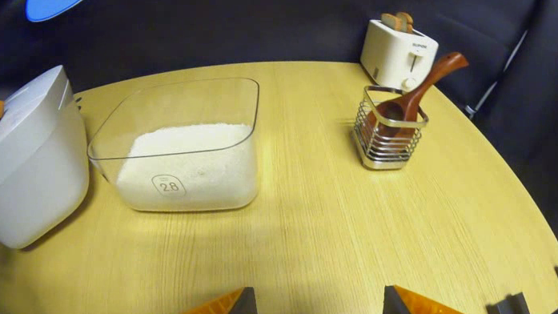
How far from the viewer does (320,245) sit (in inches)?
10.89

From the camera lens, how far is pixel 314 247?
0.28 metres

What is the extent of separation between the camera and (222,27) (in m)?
0.53

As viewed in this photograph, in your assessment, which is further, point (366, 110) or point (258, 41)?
point (258, 41)

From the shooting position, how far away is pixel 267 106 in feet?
1.62

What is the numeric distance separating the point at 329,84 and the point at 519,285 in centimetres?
58.2

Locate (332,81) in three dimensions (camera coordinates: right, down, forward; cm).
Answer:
(12.2, -20.8, 58.4)

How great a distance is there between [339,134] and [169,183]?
11.27 inches

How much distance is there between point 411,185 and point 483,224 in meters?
0.14

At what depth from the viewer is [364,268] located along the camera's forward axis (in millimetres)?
250

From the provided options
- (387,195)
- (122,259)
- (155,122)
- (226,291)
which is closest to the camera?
(226,291)

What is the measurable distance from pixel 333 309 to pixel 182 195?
0.22 m

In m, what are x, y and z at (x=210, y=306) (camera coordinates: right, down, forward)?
(-0.040, 0.089, 0.113)

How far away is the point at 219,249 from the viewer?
0.28 m

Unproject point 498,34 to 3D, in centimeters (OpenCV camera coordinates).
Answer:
(60.5, -44.6, 45.7)

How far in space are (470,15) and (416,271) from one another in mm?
756

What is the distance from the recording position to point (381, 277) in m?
0.24

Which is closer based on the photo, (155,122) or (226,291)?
(226,291)

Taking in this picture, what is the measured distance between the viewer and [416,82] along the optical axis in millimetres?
515

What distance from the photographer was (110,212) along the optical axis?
12.40 inches

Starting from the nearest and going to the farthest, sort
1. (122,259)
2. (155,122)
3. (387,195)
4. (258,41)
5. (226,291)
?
(226,291)
(122,259)
(387,195)
(155,122)
(258,41)

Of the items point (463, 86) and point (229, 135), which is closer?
point (229, 135)

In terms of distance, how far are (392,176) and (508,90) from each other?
1.904 ft
